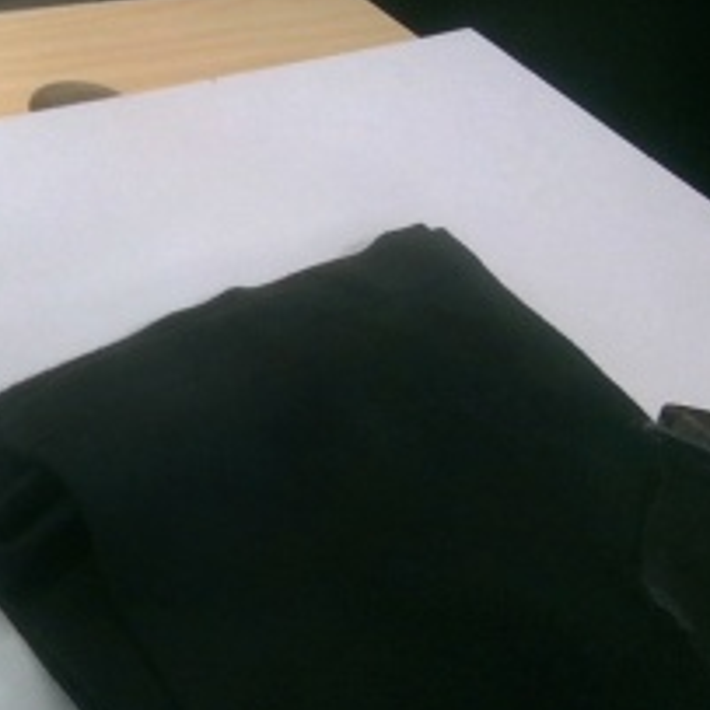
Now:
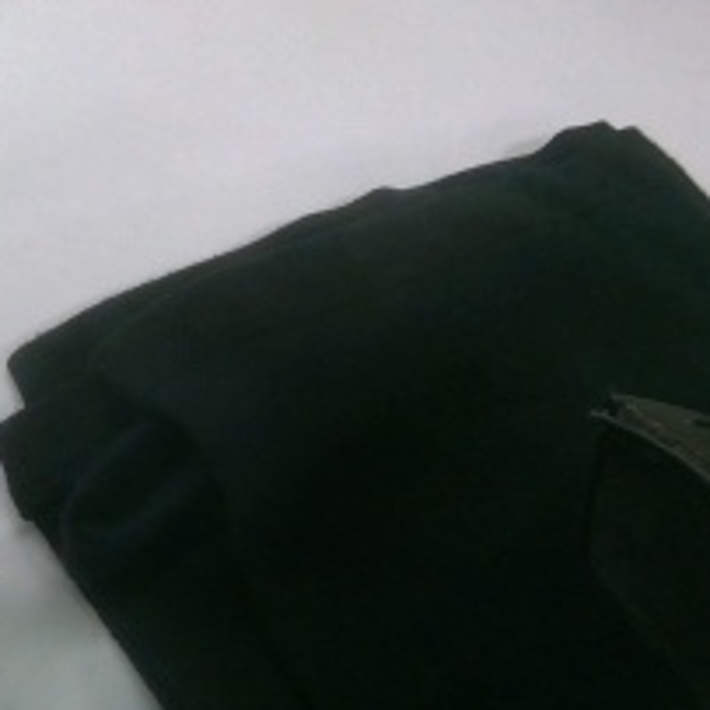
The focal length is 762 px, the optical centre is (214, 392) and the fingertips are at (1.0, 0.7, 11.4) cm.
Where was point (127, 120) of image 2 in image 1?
[35, 244]
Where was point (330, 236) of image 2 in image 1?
[180, 330]
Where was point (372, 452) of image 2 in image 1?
[207, 488]
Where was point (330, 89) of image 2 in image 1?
[200, 208]
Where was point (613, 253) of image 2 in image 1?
[412, 329]
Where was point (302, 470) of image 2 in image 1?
[153, 503]
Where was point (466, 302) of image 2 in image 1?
[285, 374]
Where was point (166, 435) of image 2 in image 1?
[47, 480]
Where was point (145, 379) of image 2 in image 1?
[29, 442]
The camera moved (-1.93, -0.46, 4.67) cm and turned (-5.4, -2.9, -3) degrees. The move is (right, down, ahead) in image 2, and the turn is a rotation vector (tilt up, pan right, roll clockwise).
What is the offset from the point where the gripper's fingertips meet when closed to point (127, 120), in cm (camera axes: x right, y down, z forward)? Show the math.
In image 1: (35, 244)
Lens distortion: small
With the camera's turn undone = (35, 244) rotated by (5.4, 2.9, 3) degrees = (81, 161)
Parallax in x = 81 - 127 = -46 px
Pixels from centre = 81 - 214 = -133 px
Depth = (focal length * move right - pixels from centre * move ahead) / parallax = (762 * (-1.93) - (-133) * 4.67) / (-46) = (-1470.66 - (-621.11)) / (-46) = -849.55 / (-46) = 18.5 cm
Right of the camera = (x - centre x) * depth / focal length = (127 - 214) * 18.5 / 762 = -2.1 cm
Down from the camera = (y - centre y) * depth / focal length = (120 - 392) * 18.5 / 762 = -6.6 cm
From the fingertips = (right, down, depth) - fingertips = (-2.1, -6.6, 18.5) - (1.0, 0.7, 11.4) = (-3.1, -7.3, 7.1) cm
Between the fingers? no
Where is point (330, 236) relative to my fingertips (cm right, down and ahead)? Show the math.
In image 1: (180, 330)
Lens distortion: small
With the camera's turn undone = (180, 330) rotated by (5.4, 2.9, 3) degrees = (224, 256)
Parallax in x = 224 - 330 = -106 px
Pixels from centre = 224 - 214 = 10 px
Depth = (focal length * move right - pixels from centre * move ahead) / parallax = (762 * (-1.93) - 10 * 4.67) / (-106) = (-1470.66 - 46.7) / (-106) = -1517.36 / (-106) = 14.3 cm
Right of the camera = (x - centre x) * depth / focal length = (330 - 214) * 14.3 / 762 = 2.2 cm
Down from the camera = (y - centre y) * depth / focal length = (236 - 392) * 14.3 / 762 = -2.9 cm
From the fingertips = (right, down, depth) - fingertips = (2.2, -2.9, 14.3) - (1.0, 0.7, 11.4) = (1.2, -3.6, 2.9) cm
Between the fingers? no
